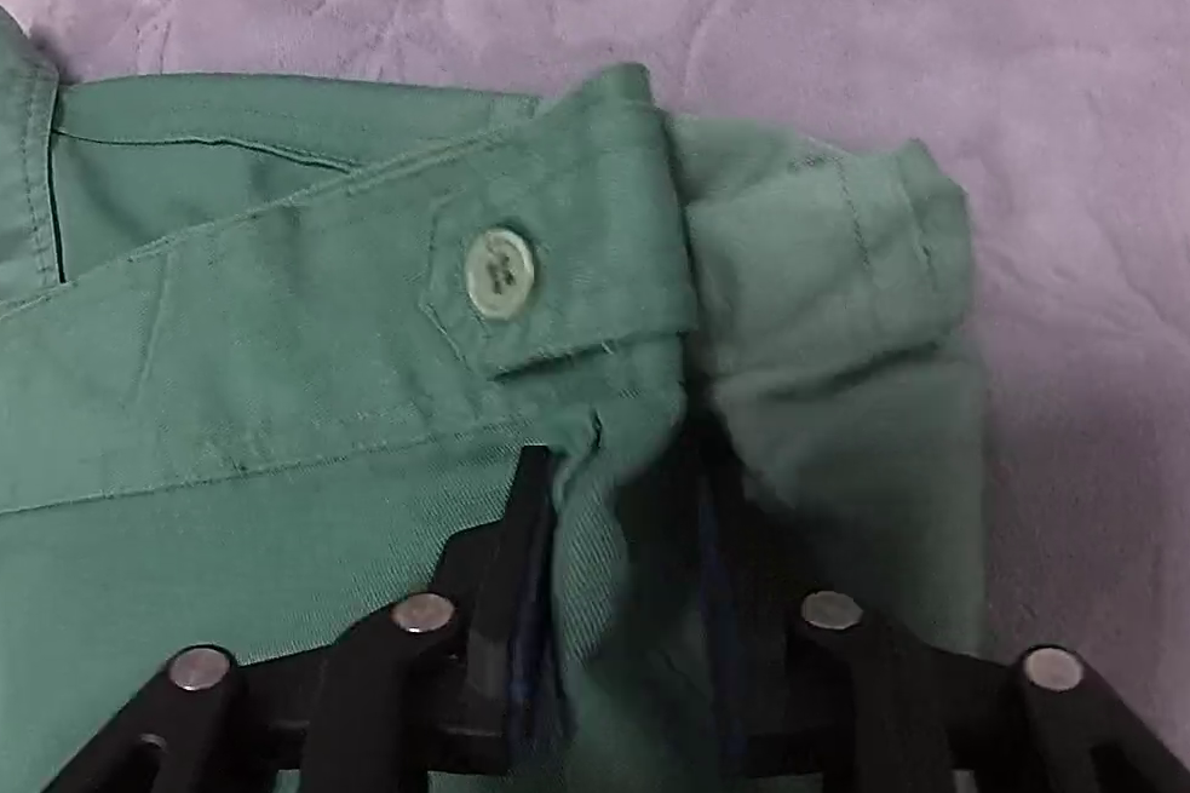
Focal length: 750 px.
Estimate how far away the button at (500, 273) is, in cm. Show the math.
Physical size ≈ 1.4 cm
Endpoints: (500, 227), (500, 321)
Size in the image = 321 - 227 = 94 px
Depth = focal length * physical size / size in the image = 750 * 1.4 / 94 = 11.2 cm
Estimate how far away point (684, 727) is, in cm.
9.6
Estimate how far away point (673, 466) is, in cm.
10.0
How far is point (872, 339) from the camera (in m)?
0.097
